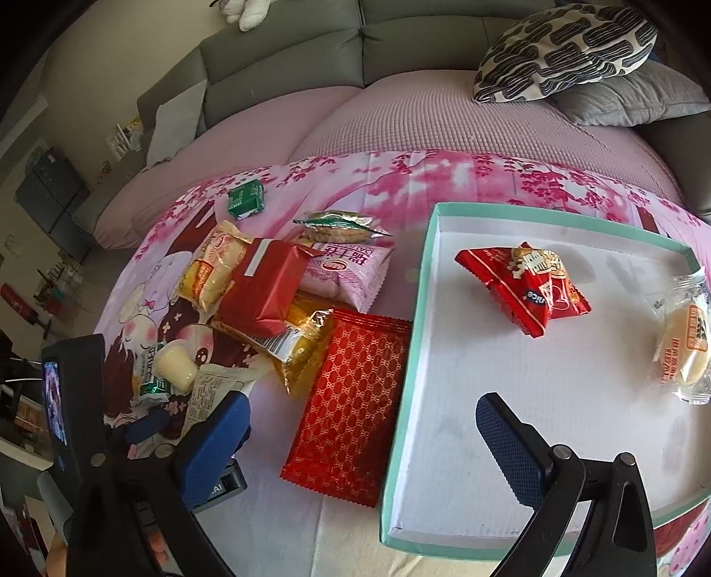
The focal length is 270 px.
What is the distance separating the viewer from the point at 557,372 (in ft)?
0.464

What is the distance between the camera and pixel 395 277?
21.2 centimetres

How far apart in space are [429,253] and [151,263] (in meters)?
0.400

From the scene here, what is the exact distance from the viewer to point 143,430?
0.167 m

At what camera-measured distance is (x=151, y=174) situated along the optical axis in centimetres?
80.6

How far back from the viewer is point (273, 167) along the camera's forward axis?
0.388m

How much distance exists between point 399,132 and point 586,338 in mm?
364

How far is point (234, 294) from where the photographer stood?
0.556 ft

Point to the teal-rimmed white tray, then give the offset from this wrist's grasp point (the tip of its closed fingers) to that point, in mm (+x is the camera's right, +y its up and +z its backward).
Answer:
(511, 377), offset (94, -4, -21)

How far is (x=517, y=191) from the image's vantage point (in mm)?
222

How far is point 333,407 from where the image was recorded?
158 millimetres

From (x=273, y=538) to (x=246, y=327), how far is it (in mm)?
151

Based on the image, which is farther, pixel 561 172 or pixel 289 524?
pixel 561 172

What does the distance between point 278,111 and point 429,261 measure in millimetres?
767

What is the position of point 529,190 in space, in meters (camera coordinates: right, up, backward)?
(0.171, 0.125, -0.219)

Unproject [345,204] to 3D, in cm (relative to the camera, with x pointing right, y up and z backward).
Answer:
(-1.6, 11.6, -27.5)

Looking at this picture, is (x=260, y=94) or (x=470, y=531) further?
(x=260, y=94)

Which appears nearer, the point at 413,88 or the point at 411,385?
the point at 411,385
